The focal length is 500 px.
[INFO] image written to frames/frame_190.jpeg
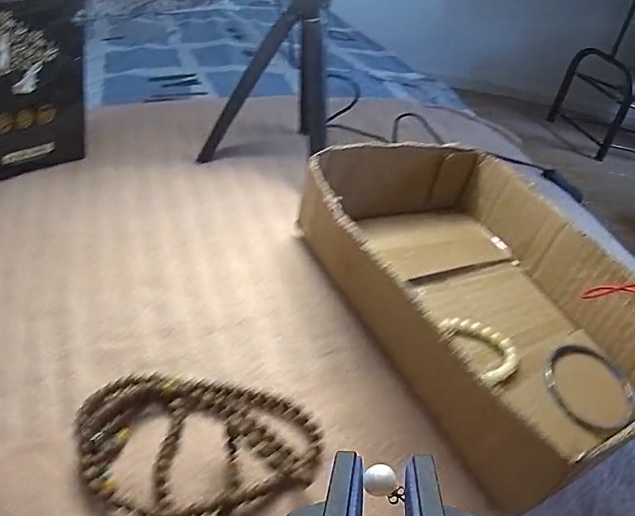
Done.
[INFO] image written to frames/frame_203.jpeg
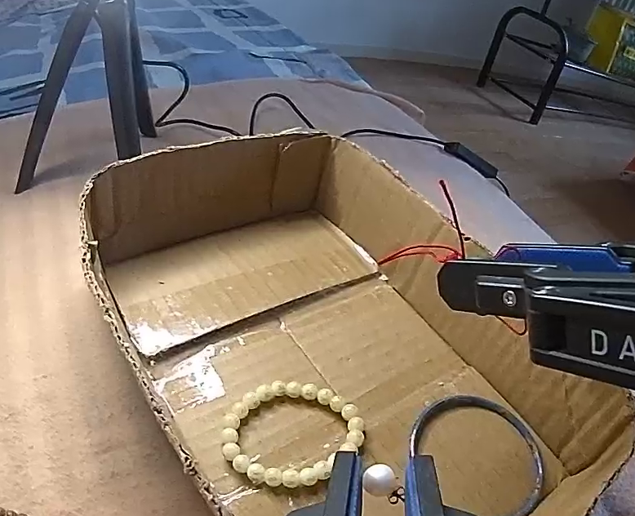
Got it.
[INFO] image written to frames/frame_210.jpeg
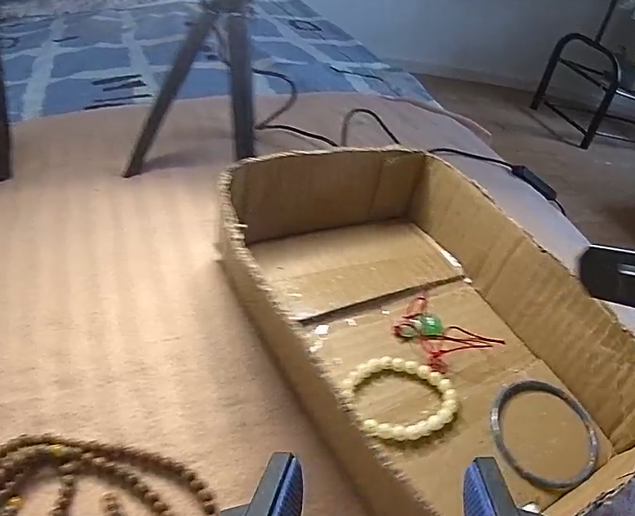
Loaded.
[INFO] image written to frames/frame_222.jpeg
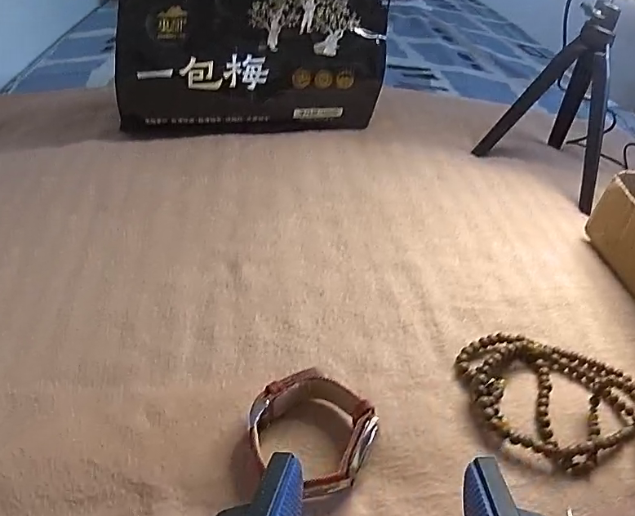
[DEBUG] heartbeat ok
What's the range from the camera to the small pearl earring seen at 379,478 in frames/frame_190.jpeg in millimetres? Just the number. 142
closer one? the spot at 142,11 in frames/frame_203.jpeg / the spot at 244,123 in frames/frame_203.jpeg spot at 244,123 in frames/frame_203.jpeg
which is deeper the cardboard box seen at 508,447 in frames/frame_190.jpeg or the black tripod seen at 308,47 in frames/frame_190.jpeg black tripod
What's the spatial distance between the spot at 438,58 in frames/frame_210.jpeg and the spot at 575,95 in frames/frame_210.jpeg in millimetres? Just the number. 763
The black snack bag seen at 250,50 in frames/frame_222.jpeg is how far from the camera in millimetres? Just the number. 408
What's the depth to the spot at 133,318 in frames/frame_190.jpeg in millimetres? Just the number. 288
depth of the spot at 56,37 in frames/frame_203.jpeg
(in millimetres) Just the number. 701
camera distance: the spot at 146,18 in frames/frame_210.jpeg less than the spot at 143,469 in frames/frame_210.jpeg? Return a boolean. false
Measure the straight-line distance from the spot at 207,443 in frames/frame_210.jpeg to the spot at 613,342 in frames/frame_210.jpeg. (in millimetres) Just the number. 234
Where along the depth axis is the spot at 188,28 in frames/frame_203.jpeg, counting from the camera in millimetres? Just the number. 778
